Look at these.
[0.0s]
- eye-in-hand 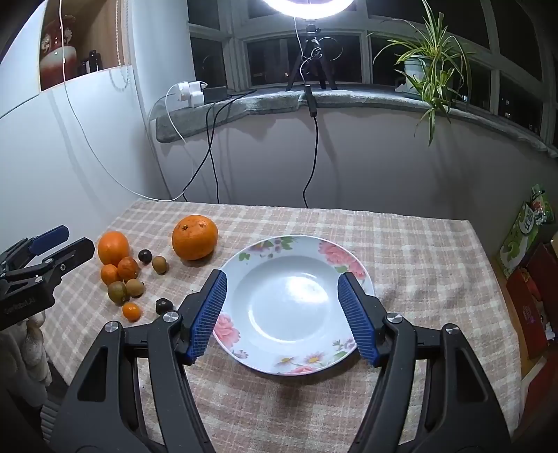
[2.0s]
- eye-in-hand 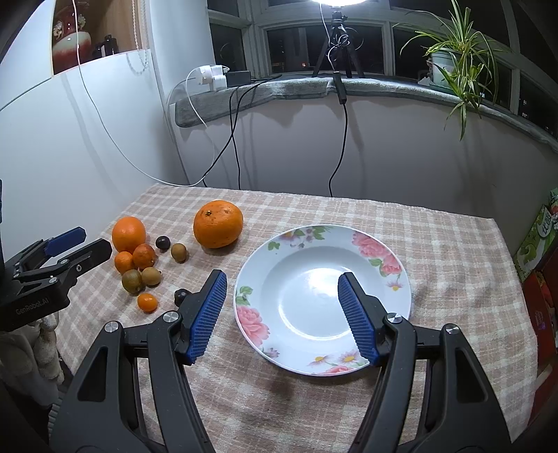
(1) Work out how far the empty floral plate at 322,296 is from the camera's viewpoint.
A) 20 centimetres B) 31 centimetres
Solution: A
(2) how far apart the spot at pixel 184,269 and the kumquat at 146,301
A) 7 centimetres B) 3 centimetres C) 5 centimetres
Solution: A
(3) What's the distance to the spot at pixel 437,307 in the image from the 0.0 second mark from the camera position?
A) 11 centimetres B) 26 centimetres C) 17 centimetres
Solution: C
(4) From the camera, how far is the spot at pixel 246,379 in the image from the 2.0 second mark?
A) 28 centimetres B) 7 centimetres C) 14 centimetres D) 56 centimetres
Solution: C
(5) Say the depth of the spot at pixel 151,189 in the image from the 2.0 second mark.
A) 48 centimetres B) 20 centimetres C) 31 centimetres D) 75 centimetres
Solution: A
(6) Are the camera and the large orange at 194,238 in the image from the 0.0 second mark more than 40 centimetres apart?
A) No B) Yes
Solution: A
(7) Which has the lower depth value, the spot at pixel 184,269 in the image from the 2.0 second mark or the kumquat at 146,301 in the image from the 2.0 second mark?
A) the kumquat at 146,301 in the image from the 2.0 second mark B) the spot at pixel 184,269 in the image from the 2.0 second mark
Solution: A
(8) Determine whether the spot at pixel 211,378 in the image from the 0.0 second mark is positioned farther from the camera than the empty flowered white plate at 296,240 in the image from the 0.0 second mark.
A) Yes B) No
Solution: B
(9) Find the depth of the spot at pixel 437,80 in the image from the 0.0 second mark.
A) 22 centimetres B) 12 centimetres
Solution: A
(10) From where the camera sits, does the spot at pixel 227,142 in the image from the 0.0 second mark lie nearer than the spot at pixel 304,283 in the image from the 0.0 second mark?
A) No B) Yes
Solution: A
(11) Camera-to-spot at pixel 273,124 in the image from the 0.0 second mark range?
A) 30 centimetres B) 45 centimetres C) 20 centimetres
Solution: B
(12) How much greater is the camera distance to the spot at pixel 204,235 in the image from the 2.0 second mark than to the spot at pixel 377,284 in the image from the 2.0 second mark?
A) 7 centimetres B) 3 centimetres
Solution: A
